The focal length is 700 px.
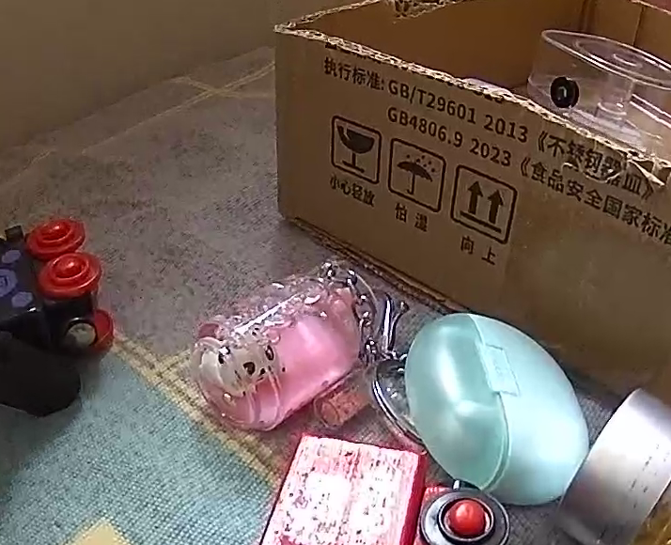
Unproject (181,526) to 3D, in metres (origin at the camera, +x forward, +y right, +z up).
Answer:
(0.161, -0.038, -0.061)

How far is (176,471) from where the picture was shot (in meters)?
0.175

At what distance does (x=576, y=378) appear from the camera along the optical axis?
20.2cm

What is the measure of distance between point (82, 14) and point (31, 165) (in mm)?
90

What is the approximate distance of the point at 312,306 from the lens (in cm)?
18.9

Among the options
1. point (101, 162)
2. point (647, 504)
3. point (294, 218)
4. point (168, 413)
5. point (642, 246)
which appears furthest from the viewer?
point (101, 162)

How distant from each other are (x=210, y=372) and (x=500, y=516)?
86mm

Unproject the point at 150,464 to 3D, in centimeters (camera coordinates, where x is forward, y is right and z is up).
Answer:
(17.6, -4.9, -5.0)

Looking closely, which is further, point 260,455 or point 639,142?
point 639,142

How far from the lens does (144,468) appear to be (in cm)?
17.5

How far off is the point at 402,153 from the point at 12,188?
0.179m

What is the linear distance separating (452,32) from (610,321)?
0.550 ft

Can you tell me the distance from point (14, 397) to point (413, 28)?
206 millimetres

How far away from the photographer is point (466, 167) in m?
0.199

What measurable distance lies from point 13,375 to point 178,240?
9.9cm

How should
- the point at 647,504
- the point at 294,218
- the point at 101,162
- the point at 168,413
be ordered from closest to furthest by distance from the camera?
the point at 647,504 < the point at 168,413 < the point at 294,218 < the point at 101,162

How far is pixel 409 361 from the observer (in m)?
0.185

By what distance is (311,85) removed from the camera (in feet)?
0.743

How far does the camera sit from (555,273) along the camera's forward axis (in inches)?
7.61

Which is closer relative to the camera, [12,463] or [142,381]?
[12,463]

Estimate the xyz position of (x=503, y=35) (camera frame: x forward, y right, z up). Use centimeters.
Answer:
(33.2, 8.2, 12.2)

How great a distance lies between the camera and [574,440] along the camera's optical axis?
0.161 meters

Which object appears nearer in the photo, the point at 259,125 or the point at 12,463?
the point at 12,463
